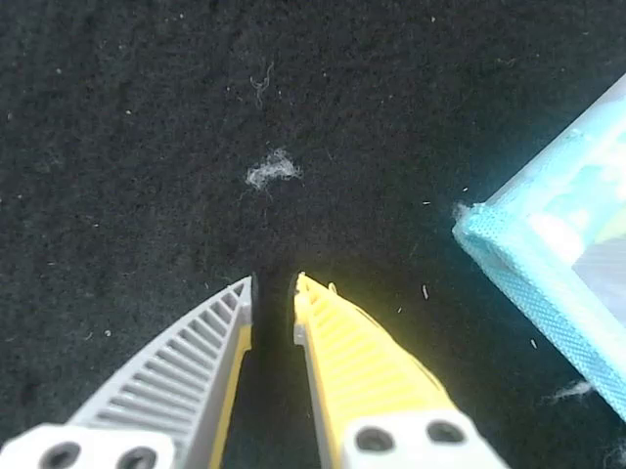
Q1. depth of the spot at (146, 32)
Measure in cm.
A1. I'd estimate 14.2 cm.

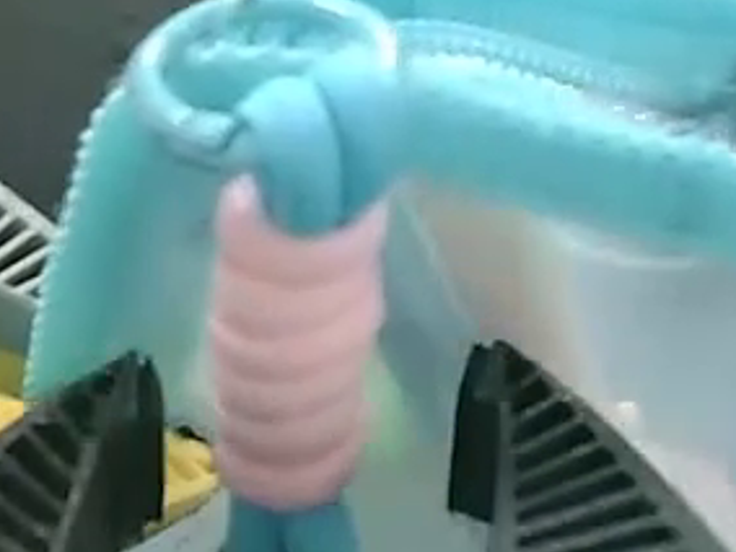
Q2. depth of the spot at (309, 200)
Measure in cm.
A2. I'd estimate 11.0 cm.

